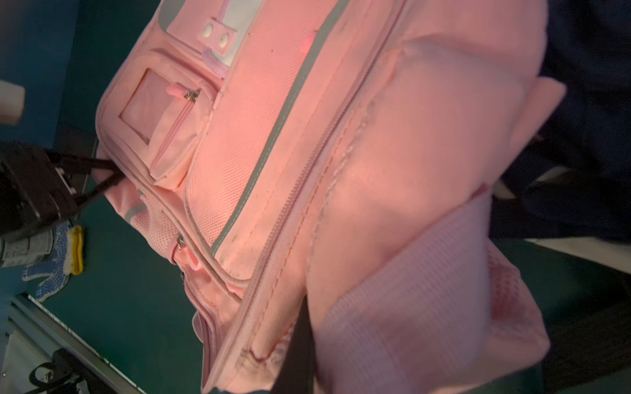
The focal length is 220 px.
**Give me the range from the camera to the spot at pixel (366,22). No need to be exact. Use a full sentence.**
The scene depth at the spot at pixel (366,22) is 4 inches.

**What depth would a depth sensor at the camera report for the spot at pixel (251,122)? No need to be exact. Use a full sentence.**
From the viewpoint of this photo, the spot at pixel (251,122) is 6 inches away.

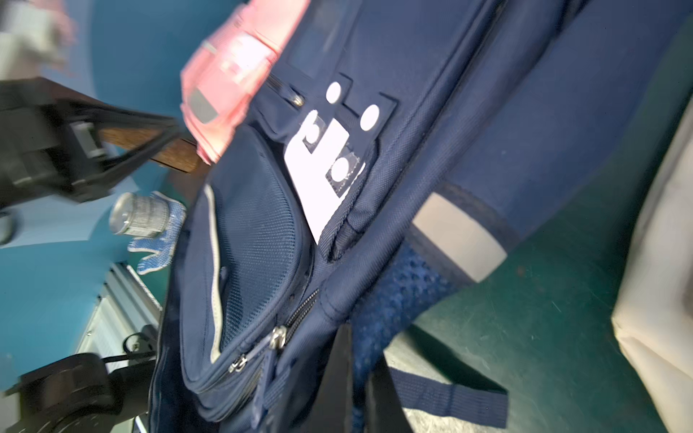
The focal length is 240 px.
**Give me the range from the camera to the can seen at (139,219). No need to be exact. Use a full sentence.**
The scene depth at the can seen at (139,219) is 18 inches.

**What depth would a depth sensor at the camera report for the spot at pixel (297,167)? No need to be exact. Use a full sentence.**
From the viewpoint of this photo, the spot at pixel (297,167) is 7 inches away.

